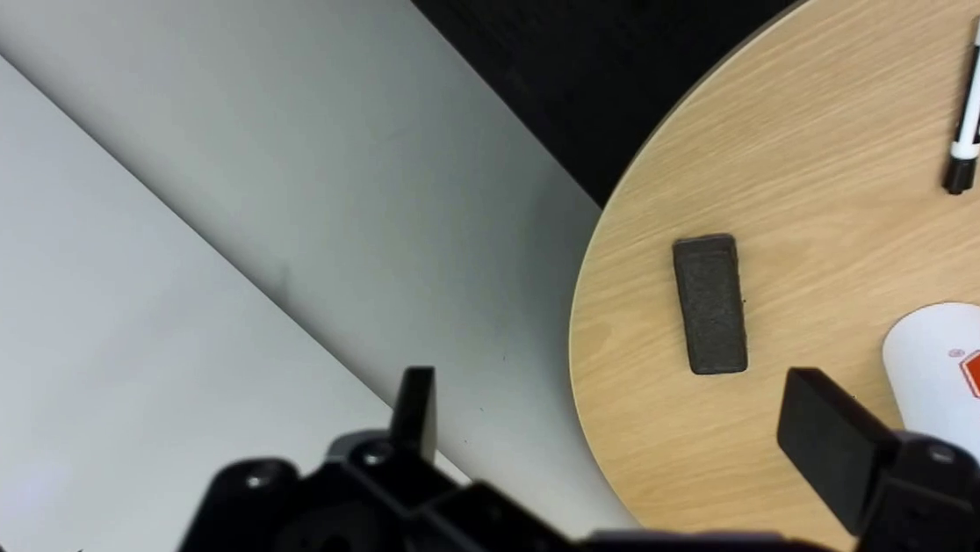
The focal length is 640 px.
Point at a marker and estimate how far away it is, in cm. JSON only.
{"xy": [979, 102], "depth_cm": 42.8}
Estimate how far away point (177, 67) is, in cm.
67.3
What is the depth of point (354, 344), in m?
0.632
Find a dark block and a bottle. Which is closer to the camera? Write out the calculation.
Dark block: pixel (710, 303), depth ≈ 55.2 cm
Bottle: pixel (954, 379), depth ≈ 45.3 cm
Comparison: 45.3 < 55.2
Answer: bottle
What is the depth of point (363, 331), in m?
0.647
